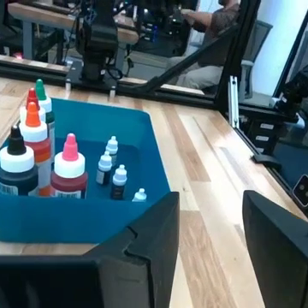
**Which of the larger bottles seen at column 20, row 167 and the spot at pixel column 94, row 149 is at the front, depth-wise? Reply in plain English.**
the larger bottles seen at column 20, row 167

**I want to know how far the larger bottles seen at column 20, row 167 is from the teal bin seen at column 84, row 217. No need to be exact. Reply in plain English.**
Straight line: 77 mm.

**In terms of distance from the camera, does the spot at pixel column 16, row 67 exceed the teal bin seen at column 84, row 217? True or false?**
True.

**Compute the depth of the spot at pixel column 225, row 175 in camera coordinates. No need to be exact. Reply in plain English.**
Close to 502 mm.

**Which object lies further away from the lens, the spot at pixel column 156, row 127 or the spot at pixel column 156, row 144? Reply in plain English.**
The spot at pixel column 156, row 127, by depth.

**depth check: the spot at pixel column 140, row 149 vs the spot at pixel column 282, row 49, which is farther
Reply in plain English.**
Looks like the spot at pixel column 282, row 49.

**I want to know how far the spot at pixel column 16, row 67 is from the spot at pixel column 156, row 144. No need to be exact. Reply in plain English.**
I'd say 528 mm.

